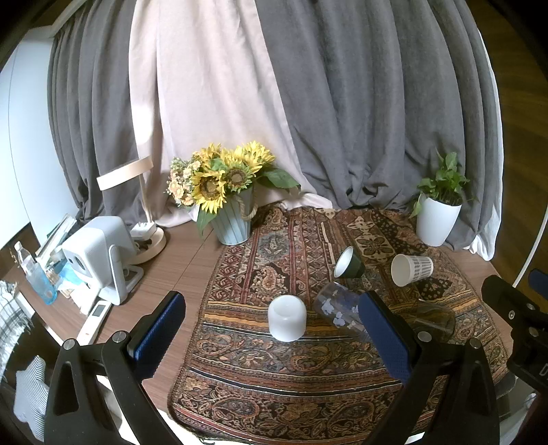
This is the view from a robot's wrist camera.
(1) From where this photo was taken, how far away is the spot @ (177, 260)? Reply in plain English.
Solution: In this image, the depth of the spot @ (177, 260) is roughly 0.552 m.
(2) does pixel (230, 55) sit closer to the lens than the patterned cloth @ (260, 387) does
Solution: No
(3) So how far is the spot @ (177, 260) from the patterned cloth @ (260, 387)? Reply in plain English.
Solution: A straight line from the spot @ (177, 260) to the patterned cloth @ (260, 387) would be 0.414 m long.
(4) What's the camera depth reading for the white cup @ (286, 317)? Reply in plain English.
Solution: Seen from the camera, the white cup @ (286, 317) lies at a depth of 0.308 m.
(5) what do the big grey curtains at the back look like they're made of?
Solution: some kind of fabric
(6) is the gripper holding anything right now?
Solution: no, nothing
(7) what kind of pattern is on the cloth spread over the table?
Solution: ornate paisley and floral-style bands
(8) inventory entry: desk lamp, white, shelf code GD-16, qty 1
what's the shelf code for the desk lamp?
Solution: the shelf code for the desk lamp is GD-16.
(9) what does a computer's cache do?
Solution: it keeps recently or often used data close by so it can be fetched faster.
